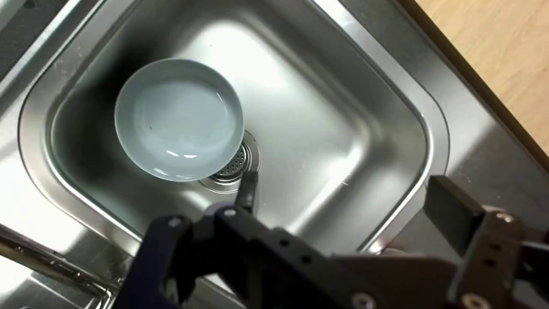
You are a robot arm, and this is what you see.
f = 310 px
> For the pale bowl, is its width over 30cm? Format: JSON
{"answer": false}
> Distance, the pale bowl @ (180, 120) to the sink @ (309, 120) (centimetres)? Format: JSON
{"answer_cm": 21.8}
